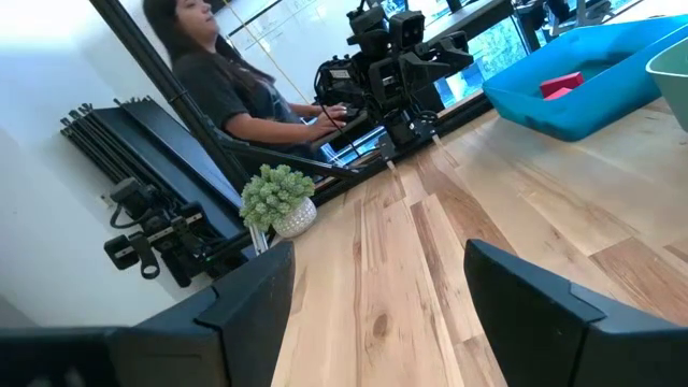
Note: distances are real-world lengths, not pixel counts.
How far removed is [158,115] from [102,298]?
1.645m

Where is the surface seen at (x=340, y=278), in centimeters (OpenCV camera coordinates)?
(-1.4, 11.6, 48.3)

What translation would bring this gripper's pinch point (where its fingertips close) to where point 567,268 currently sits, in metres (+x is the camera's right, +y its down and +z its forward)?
(0.175, 0.044, 0.187)

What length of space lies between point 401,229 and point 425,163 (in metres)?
0.203

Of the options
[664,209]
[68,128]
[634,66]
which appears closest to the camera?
[664,209]

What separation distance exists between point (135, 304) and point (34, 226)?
0.979 meters

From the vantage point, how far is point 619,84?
41.1cm

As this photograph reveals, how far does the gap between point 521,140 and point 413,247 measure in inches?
9.80

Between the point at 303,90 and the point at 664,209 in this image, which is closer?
the point at 664,209

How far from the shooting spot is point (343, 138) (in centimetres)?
112.5

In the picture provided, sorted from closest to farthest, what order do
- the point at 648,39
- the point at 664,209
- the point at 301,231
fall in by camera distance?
the point at 664,209 < the point at 648,39 < the point at 301,231

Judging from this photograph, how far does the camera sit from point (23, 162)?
254.4cm

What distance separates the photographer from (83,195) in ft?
8.867

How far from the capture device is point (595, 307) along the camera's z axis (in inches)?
2.49

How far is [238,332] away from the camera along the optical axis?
67 mm

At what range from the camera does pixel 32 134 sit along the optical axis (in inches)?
99.48

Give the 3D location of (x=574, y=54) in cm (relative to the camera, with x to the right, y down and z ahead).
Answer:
(40.9, -25.7, 63.0)

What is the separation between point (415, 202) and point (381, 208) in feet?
0.247

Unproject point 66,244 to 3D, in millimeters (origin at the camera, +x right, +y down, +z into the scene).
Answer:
(-2282, 397, 2768)

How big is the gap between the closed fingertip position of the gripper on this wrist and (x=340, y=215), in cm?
57.1

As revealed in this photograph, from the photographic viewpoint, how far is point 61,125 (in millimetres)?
2599

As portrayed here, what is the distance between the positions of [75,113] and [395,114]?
9.544ft

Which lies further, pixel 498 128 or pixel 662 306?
pixel 498 128

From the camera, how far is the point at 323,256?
1.867 feet

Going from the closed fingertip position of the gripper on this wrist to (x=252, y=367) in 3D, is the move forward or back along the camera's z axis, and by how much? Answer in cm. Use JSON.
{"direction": "back", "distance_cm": 3.5}

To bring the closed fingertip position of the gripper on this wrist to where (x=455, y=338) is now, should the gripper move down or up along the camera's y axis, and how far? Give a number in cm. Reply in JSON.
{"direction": "down", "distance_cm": 10.5}

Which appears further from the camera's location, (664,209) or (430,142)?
(430,142)
